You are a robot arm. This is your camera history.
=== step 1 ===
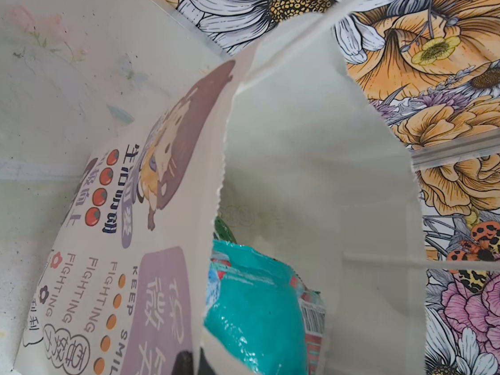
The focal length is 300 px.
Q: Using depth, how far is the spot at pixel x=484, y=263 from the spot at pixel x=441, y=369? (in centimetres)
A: 23.8
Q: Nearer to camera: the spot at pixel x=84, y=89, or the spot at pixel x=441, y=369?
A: spot at pixel x=84, y=89
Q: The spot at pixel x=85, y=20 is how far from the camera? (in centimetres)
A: 33.9
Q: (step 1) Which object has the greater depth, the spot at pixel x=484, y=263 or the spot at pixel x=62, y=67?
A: spot at pixel x=484, y=263
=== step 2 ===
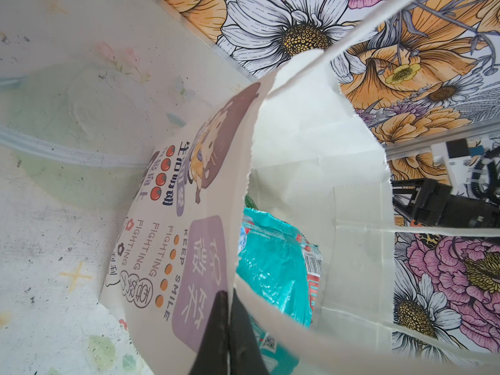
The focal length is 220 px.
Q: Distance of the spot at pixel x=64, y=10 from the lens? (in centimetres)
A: 26.1
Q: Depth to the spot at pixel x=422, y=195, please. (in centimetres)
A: 38.1
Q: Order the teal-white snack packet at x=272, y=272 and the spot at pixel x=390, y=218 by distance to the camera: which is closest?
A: teal-white snack packet at x=272, y=272
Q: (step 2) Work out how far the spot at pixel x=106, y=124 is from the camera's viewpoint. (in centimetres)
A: 28.0
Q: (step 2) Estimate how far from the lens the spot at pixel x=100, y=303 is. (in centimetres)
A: 24.9
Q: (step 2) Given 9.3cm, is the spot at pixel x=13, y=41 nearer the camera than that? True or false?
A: False
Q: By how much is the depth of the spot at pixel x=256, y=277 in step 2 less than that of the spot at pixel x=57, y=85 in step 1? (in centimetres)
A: 15.4
